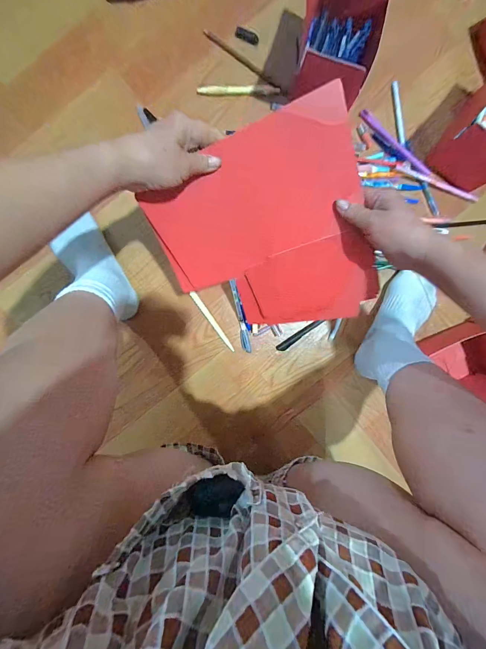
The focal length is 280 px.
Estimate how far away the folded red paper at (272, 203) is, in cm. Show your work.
Endpoints: (140, 206), (345, 103)
Real size ≈ 31.8 cm
Size in pixels = √((345 - 140)² + (206 - 103)²) = 229 px
Depth = focal length × real size / size in pixels = 280 × 31.8 / 229 = 38.9 cm
